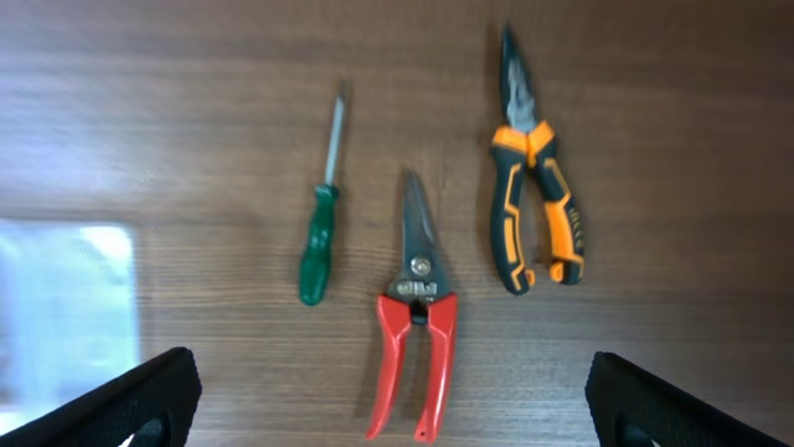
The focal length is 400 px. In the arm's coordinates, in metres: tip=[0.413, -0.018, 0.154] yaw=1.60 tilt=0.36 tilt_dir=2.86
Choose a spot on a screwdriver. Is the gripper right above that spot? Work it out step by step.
Screwdriver: at (315, 262)
Spot straight below the gripper: (363, 255)
Offset right in the image ≈ -0.029 m
Offset up in the image ≈ -0.001 m
Image right, in the arm's axes = (cos(yaw), sin(yaw)) = (cos(1.60), sin(1.60)) = (-0.029, 1.000)
Image up, in the arm's axes = (-sin(yaw), cos(yaw)) = (-1.000, -0.029)
Move = offset right · image right + offset up · image up = -0.029 · (-0.029, 1.000) + (-0.001) · (-1.000, -0.029) = (0.002, -0.029) m
Target = tip + move = (0.413, -0.018) + (0.002, -0.029) = (0.415, -0.047) m
Distance to move = √(0.002² + (-0.029)²) = 0.029 m
Lined up (within 0.02 m)? 0.029 ≥ 0.02, so no
